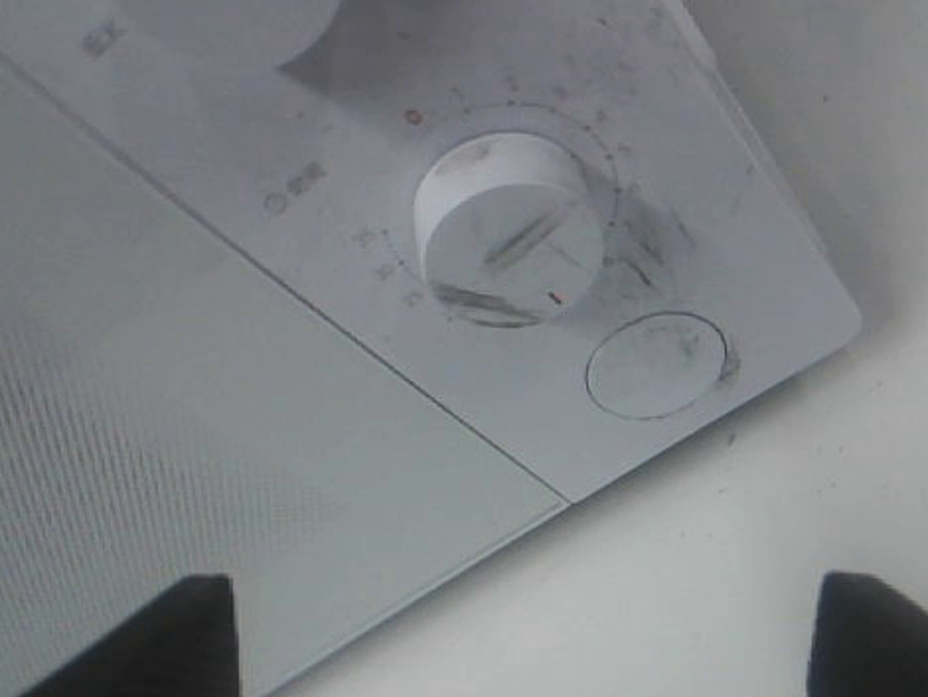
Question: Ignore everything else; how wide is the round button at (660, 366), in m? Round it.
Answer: 0.03 metres

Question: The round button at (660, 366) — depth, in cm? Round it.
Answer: 24 centimetres

